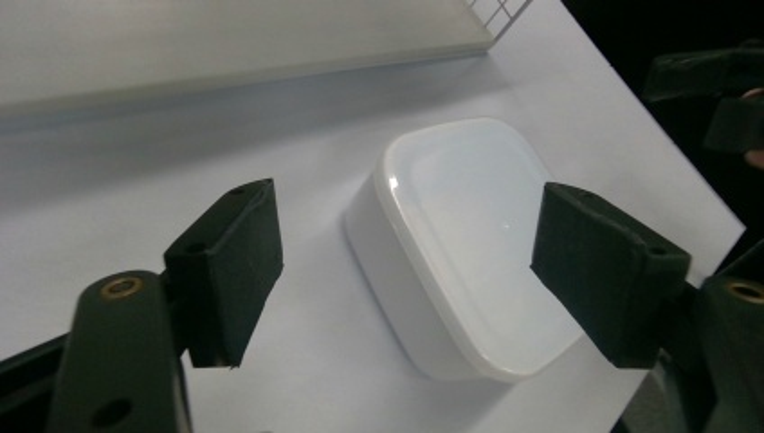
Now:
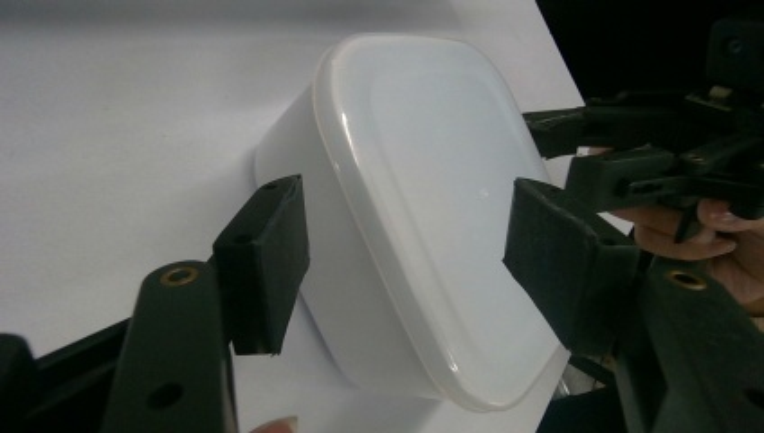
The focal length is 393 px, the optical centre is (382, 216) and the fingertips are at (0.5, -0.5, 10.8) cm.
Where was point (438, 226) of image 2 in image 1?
[467, 252]
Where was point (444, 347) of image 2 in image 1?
[472, 338]
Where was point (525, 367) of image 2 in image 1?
[547, 351]
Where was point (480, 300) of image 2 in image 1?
[505, 304]
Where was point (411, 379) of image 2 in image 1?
[461, 366]
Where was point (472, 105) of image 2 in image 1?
[499, 161]
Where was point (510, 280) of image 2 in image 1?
[539, 286]
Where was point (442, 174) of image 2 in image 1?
[469, 215]
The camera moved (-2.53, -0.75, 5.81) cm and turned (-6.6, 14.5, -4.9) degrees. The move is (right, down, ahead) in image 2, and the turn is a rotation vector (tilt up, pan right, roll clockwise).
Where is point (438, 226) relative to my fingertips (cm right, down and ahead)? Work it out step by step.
In image 1: (467, 252)
Lens distortion: small
With the camera's turn undone = (467, 252) rotated by (6.6, -14.5, 4.9) degrees = (365, 209)
Shift in x = 365 − 438 = -73 px
Pixels from centre = 365 − 382 = -17 px
Depth = (focal length × move right − pixels from centre × move ahead) / shift = (393 × (-2.53) − (-17) × 5.81) / (-73) = (-994.29 − (-98.77)) / (-73) = -895.52 / (-73) = 12.3 cm
Right of the camera = (x − centre x) × depth / focal length = (438 − 382) × 12.3 / 393 = 1.8 cm
Down from the camera = (y − centre y) × depth / focal length = (226 − 216) × 12.3 / 393 = 0.3 cm
From the fingertips = (right, down, depth) − fingertips = (1.8, 0.3, 12.3) − (0.5, -0.5, 10.8) = (1.3, 0.8, 1.5) cm
Between the fingers? maybe
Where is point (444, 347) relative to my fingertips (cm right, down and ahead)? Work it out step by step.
In image 1: (472, 338)
Lens distortion: small
With the camera's turn undone = (472, 338) rotated by (6.6, -14.5, 4.9) degrees = (362, 290)
Shift in x = 362 − 444 = -82 px
Pixels from centre = 362 − 382 = -20 px
Depth = (focal length × move right − pixels from centre × move ahead) / shift = (393 × (-2.53) − (-20) × 5.81) / (-82) = (-994.29 − (-116.2)) / (-82) = -878.09 / (-82) = 10.7 cm
Right of the camera = (x − centre x) × depth / focal length = (444 − 382) × 10.7 / 393 = 1.7 cm
Down from the camera = (y − centre y) × depth / focal length = (347 − 216) × 10.7 / 393 = 3.6 cm
From the fingertips = (right, down, depth) − fingertips = (1.7, 3.6, 10.7) − (0.5, -0.5, 10.8) = (1.2, 4.1, -0.1) cm
Between the fingers? no
